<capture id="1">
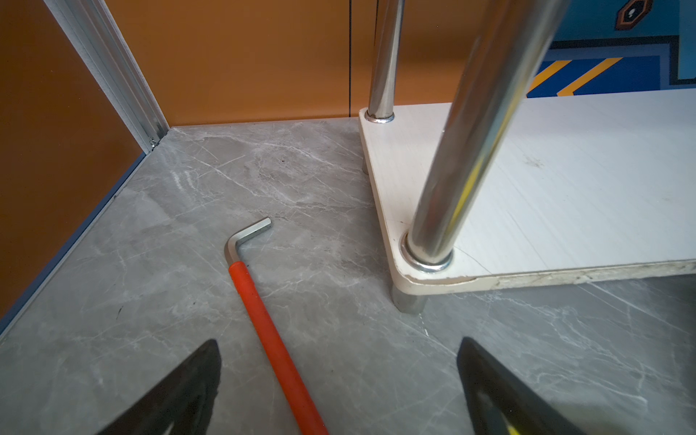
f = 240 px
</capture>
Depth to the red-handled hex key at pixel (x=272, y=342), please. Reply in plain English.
I'd estimate 16.3 centimeters.

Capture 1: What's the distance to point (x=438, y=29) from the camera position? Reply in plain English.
About 35.7 centimeters from the camera.

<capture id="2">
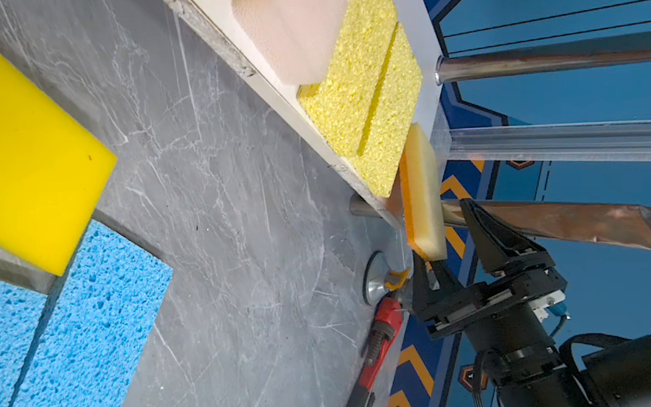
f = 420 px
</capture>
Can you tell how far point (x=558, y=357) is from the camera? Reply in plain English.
It's 40.5 centimeters away.

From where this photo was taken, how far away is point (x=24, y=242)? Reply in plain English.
It's roughly 17.4 centimeters from the lens.

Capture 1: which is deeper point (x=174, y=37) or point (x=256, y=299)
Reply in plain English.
Probably point (x=174, y=37).

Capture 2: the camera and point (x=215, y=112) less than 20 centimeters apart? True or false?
false

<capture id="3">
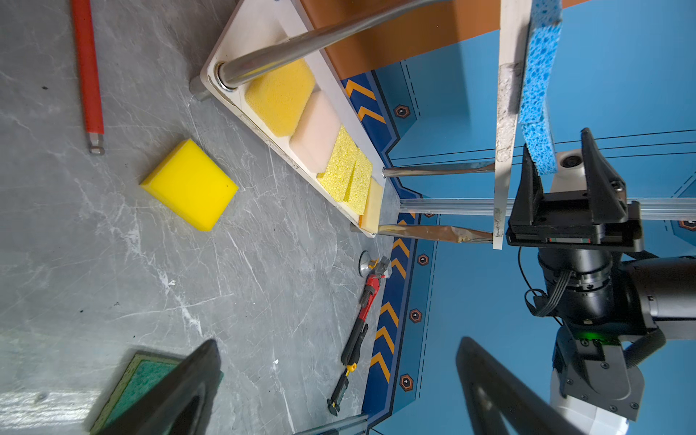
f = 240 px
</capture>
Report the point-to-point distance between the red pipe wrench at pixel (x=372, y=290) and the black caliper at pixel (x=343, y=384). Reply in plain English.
Around 24.1 centimeters.

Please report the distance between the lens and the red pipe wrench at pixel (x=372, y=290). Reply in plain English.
About 74.6 centimeters from the camera.

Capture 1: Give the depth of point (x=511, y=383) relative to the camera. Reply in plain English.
About 7.0 centimeters from the camera.

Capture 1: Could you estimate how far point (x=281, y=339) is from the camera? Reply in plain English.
Maybe 17.6 centimeters.

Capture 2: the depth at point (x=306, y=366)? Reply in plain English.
Close to 49.9 centimeters.

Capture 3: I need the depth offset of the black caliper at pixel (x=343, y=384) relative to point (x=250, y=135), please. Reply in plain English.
Roughly 24.4 centimeters farther from the camera.

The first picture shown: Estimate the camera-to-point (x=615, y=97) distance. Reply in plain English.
It's roughly 26.6 centimeters from the lens.

